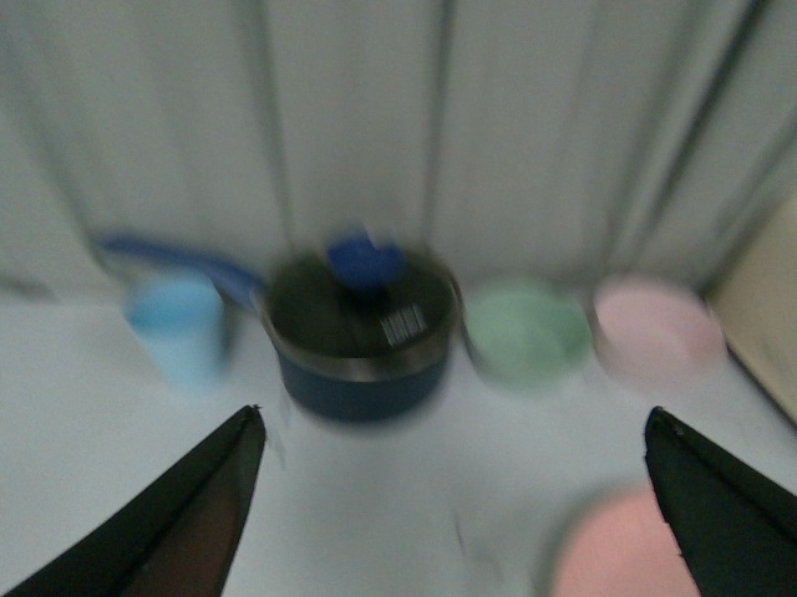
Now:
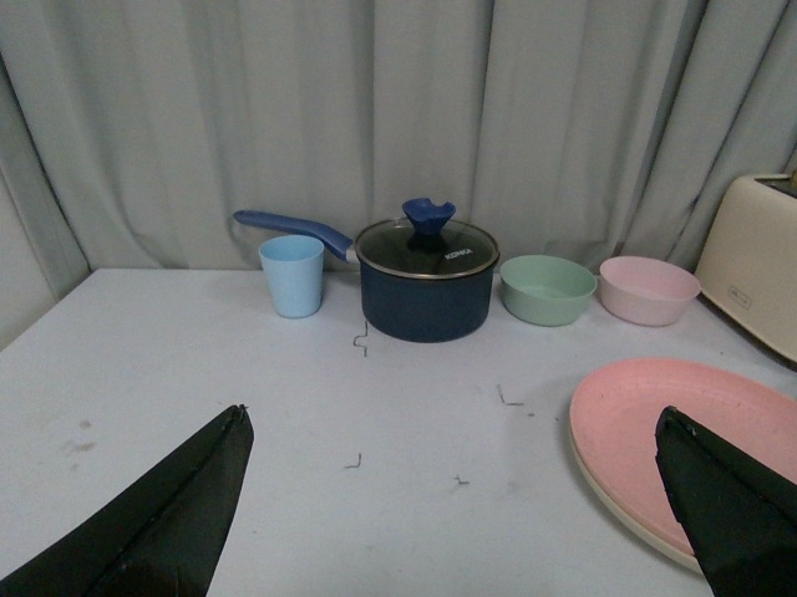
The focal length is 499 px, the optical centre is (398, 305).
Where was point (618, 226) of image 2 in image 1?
[624, 247]
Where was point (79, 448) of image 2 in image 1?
out of view
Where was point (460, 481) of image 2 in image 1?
out of view
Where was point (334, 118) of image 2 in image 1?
[220, 112]
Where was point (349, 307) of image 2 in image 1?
[266, 363]
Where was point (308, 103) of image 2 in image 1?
[174, 90]
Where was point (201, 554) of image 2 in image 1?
on the gripper
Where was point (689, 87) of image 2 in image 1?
[750, 71]
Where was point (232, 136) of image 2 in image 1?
[68, 135]
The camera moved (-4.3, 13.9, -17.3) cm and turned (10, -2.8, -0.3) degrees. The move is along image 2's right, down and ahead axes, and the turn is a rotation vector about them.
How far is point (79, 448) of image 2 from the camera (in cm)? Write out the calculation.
In image 1: out of view, so can't triangulate
Depth by eye: about 43.0 cm
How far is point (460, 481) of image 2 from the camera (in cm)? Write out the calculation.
In image 1: out of view, so can't triangulate
Depth by eye: about 40.3 cm
